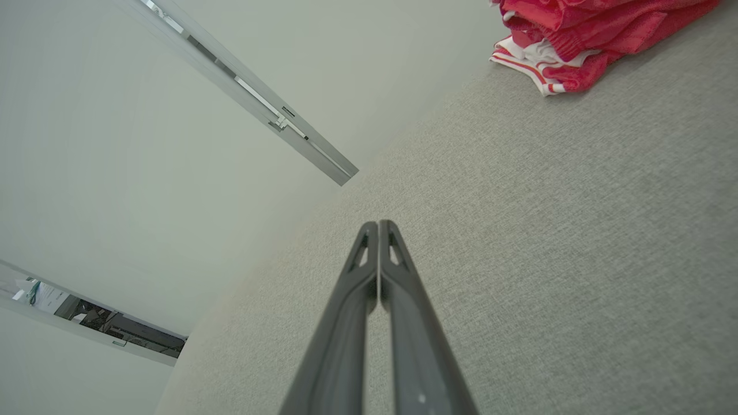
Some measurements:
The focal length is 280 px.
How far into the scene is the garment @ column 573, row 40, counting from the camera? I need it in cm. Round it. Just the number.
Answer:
20
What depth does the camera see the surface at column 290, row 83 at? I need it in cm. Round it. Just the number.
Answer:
67
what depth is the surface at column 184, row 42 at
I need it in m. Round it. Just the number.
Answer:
0.60
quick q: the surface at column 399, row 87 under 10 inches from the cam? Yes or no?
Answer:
no
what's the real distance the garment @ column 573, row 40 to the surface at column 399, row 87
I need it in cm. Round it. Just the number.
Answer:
52
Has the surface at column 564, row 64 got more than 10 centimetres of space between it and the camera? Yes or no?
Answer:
yes
